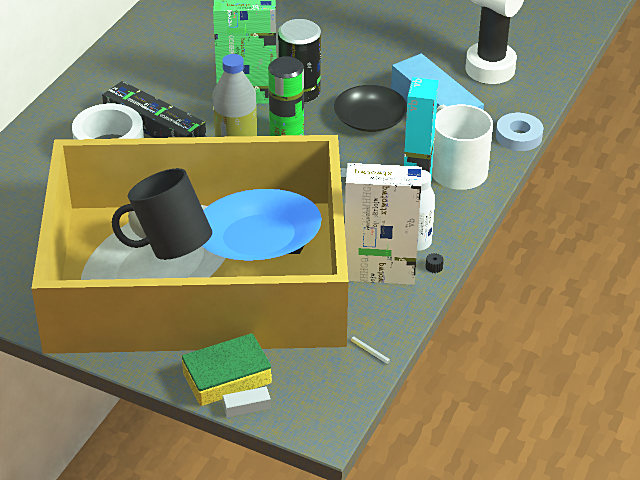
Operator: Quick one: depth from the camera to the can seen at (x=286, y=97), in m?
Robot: 2.22
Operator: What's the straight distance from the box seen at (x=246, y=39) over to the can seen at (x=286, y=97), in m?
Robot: 0.13
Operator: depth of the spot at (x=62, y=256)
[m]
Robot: 2.07
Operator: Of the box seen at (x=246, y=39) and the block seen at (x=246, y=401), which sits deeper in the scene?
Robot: box
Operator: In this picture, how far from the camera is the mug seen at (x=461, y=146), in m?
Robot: 2.16
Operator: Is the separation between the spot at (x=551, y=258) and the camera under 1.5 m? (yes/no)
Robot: No
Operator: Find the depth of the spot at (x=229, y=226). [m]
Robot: 2.04
